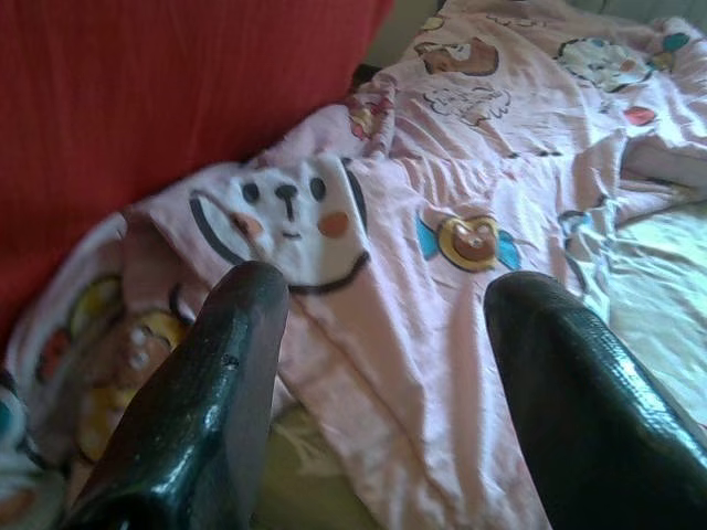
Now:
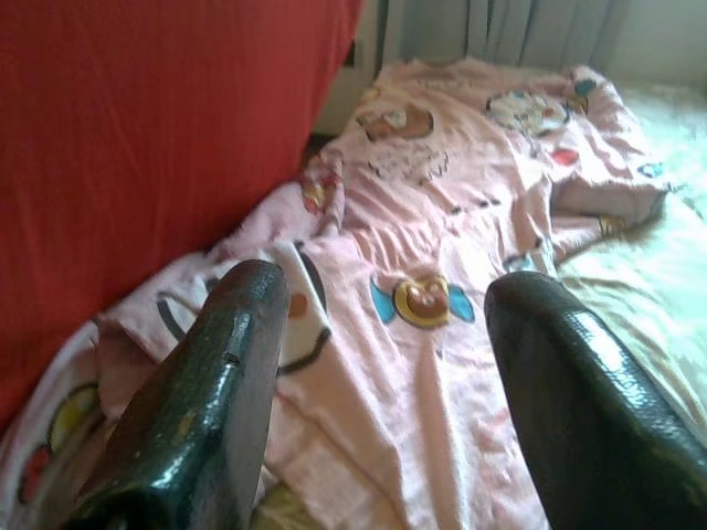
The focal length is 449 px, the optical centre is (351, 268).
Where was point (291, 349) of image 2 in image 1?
[325, 269]
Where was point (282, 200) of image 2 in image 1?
[328, 118]
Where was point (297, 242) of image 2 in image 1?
[344, 158]
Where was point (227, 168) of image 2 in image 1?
[277, 69]
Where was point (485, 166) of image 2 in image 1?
[550, 114]
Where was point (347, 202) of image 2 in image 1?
[396, 132]
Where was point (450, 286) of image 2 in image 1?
[499, 231]
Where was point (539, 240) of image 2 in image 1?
[603, 197]
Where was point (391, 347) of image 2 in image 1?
[429, 284]
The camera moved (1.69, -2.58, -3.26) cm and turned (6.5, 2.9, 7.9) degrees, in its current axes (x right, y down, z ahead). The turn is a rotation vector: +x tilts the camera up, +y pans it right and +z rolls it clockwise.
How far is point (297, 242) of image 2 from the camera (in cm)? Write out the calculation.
Match in image 1: (344, 158)
Lens distortion: small
With the camera's turn undone = (344, 158) rotated by (-6.5, -2.9, -7.9) degrees = (310, 214)
Parallax in y = 214 − 242 = -28 px
Pixels from centre = 214 − 268 = -54 px
Depth = (focal length × move down − pixels from centre × move ahead) ÷ parallax = (449 × (-2.58) − (-54) × (-3.26)) ÷ (-28) = (-1158.42 − 176.04) ÷ (-28) = -1334.46 ÷ (-28) = 47.7 cm
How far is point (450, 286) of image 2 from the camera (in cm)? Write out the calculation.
Match in image 1: (499, 231)
Lens distortion: small
With the camera's turn undone = (499, 231) rotated by (-6.5, -2.9, -7.9) degrees = (471, 264)
Parallax in y = 264 − 286 = -22 px
Pixels from centre = 264 − 268 = -4 px
Depth = (focal length × move down − pixels from centre × move ahead) ÷ parallax = (449 × (-2.58) − (-4) × (-3.26)) ÷ (-22) = (-1158.42 − 13.04) ÷ (-22) = -1171.46 ÷ (-22) = 53.2 cm
